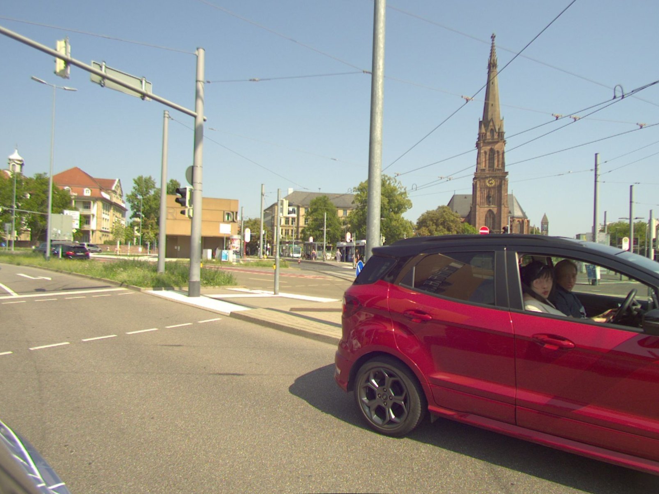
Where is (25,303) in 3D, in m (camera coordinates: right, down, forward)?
(-7.88, 1.42, 11.09)

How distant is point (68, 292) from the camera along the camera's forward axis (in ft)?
44.4

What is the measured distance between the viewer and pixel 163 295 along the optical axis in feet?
41.7

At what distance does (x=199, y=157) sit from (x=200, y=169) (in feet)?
1.21

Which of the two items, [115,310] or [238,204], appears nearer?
[115,310]

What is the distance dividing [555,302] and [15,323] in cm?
939

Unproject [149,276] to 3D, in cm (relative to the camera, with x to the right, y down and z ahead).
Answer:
(-666, 106, 1558)

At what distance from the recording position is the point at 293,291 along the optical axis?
16.2 metres

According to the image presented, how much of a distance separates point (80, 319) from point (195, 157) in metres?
5.51

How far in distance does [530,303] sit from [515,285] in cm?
22

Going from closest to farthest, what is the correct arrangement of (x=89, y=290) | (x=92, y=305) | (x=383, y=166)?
(x=383, y=166), (x=92, y=305), (x=89, y=290)

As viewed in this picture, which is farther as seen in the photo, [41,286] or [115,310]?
[41,286]

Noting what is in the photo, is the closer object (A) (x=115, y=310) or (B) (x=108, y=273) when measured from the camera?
(A) (x=115, y=310)

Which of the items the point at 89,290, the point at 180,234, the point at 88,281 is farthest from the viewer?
the point at 180,234

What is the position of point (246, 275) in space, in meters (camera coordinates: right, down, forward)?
(-5.18, 1.73, 26.26)

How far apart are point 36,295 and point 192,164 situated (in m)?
6.08

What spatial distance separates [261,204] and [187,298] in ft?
83.2

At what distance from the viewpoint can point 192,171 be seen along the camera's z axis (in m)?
12.4

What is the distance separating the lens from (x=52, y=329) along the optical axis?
767 cm

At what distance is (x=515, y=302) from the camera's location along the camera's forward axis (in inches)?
142

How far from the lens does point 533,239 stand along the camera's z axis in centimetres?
330

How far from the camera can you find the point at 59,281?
1752 cm

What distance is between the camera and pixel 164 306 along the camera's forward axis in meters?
10.7
